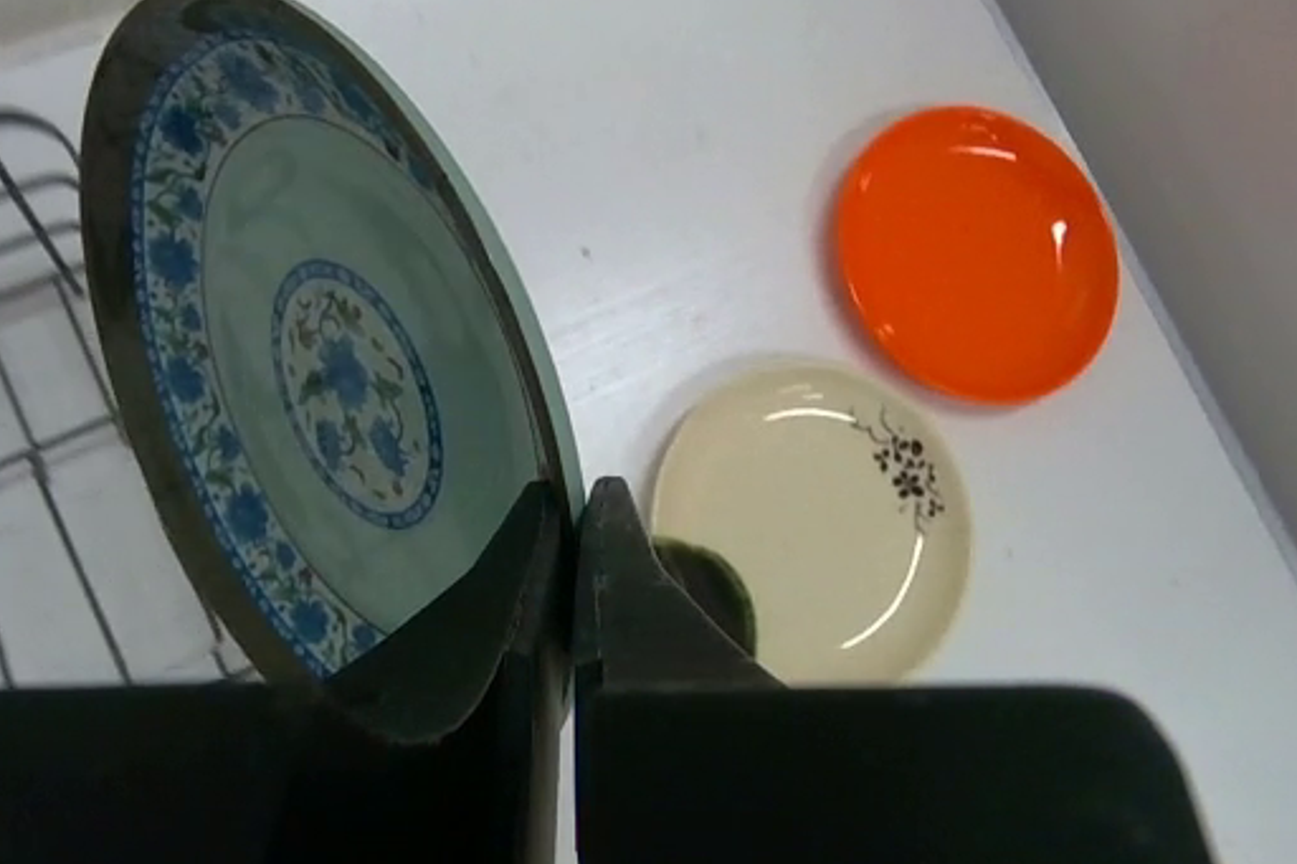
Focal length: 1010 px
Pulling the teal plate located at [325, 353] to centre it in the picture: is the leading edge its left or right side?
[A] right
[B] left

A

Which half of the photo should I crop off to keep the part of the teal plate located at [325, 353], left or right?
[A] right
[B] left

A

